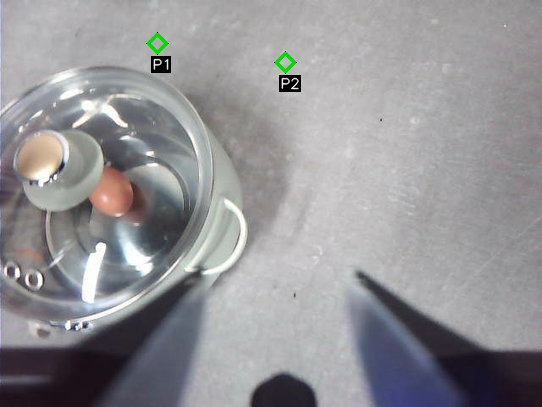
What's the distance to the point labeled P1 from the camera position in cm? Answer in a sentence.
The distance from the camera to the point labeled P1 is 54.0 centimeters.
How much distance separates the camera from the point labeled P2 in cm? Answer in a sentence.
The distance between the lens and the point labeled P2 is 50.9 centimeters.
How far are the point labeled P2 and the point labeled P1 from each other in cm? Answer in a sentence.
The estimated distance from the point labeled P1 to the point labeled P2 is 18.7 centimeters.
